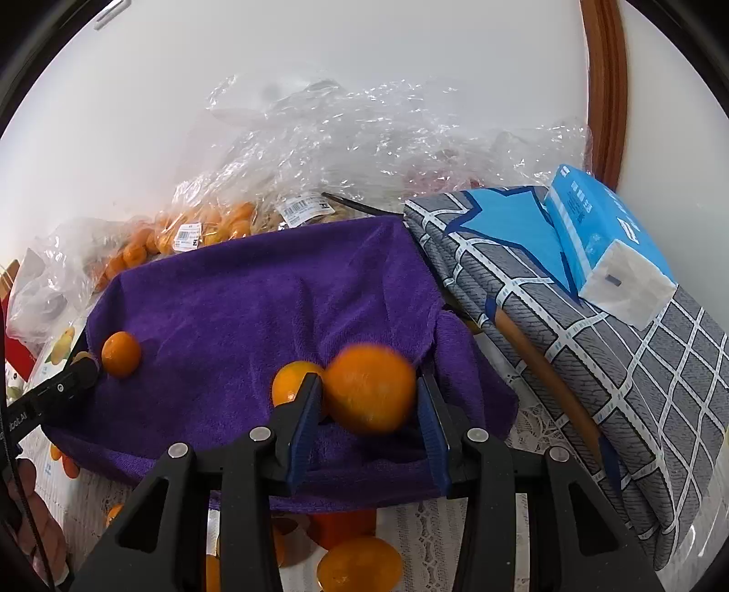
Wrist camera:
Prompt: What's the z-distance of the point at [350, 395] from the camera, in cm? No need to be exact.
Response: The camera is 12 centimetres from the point at [350, 395].

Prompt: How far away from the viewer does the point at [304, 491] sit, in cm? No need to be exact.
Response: Roughly 9 centimetres.

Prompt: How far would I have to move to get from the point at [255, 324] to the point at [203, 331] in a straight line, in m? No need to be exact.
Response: Just about 0.05 metres.

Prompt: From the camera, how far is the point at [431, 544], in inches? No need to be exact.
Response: Depth: 4 inches.

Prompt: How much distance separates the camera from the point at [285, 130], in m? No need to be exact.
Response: It's 0.29 metres away.

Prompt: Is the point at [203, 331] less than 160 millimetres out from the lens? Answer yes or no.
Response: No.

